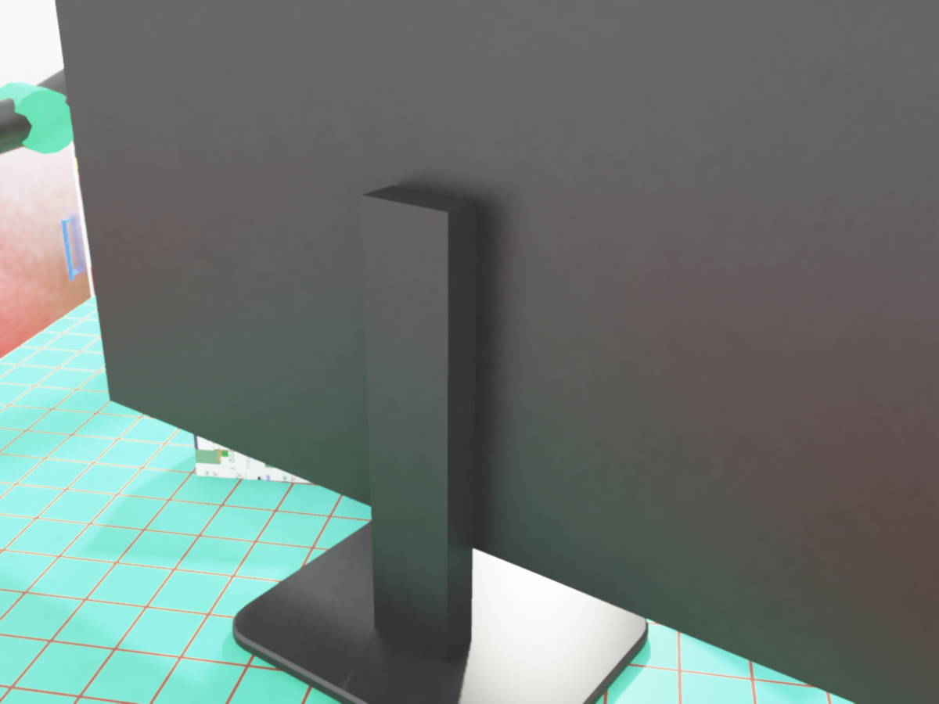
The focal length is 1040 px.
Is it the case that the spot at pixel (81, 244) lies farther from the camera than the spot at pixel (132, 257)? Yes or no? yes
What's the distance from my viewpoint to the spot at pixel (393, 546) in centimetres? Depth: 60.2 cm.
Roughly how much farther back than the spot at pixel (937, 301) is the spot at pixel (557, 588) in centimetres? Around 26.7 cm deeper.
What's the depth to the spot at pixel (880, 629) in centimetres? It's roughly 46.7 cm from the lens.
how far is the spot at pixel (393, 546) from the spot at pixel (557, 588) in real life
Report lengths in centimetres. That's roughly 13.1 cm.
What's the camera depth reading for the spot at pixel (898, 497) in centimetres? Close to 44.3 cm.
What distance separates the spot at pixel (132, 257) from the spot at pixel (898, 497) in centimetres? Somewhere around 50.2 cm.
